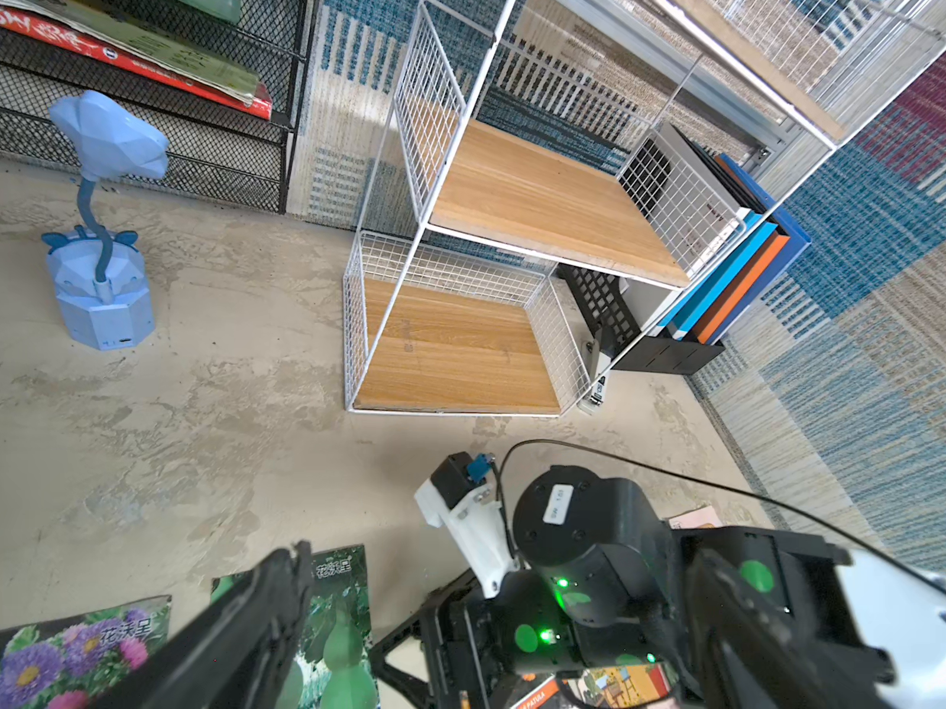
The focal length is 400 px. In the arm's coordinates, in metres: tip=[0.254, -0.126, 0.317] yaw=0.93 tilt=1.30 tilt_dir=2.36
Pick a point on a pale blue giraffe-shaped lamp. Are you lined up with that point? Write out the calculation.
Pale blue giraffe-shaped lamp: at (94, 262)
Spot straight below the gripper: (305, 707)
Error right in the image ≈ -0.253 m
Error up in the image ≈ 0.239 m
Image right, in the arm's axes = (cos(yaw), sin(yaw)) = (cos(0.93), sin(0.93)) = (0.598, 0.802)
Image up, in the arm's axes = (-sin(yaw), cos(yaw)) = (-0.802, 0.598)
Move = error right * image right + error up * image up = -0.253 * (0.598, 0.802) + 0.239 * (-0.802, 0.598) = (-0.343, -0.060) m
New position = tip + move = (0.254, -0.126) + (-0.343, -0.060) = (-0.089, -0.186) m
Distance to move = sqrt((-0.343)^2 + (-0.060)^2) = 0.348 m
Lined up (within 0.02 m)? 0.348 >= 0.02, so no
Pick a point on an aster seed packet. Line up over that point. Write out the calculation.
Aster seed packet: at (43, 666)
Spot straight below the gripper: (305, 707)
Error right in the image ≈ -0.158 m
Error up in the image ≈ 0.012 m
Image right, in the arm's axes = (cos(yaw), sin(yaw)) = (cos(0.93), sin(0.93)) = (0.598, 0.802)
Image up, in the arm's axes = (-sin(yaw), cos(yaw)) = (-0.802, 0.598)
Move = error right * image right + error up * image up = -0.158 * (0.598, 0.802) + 0.012 * (-0.802, 0.598) = (-0.104, -0.120) m
New position = tip + move = (0.254, -0.126) + (-0.104, -0.120) = (0.150, -0.246) m
Distance to move = sqrt((-0.104)^2 + (-0.120)^2) = 0.159 m
Lined up before the move (within 0.02 m)? 0.159 >= 0.02, so no
